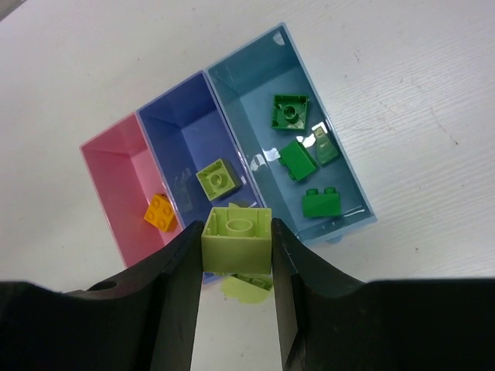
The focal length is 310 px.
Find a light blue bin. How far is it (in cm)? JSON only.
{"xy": [265, 69], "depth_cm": 29.2}
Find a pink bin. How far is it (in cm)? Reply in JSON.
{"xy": [122, 169], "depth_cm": 33.9}
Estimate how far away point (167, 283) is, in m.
0.078
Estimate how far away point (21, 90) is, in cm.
42.0
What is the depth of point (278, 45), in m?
0.260
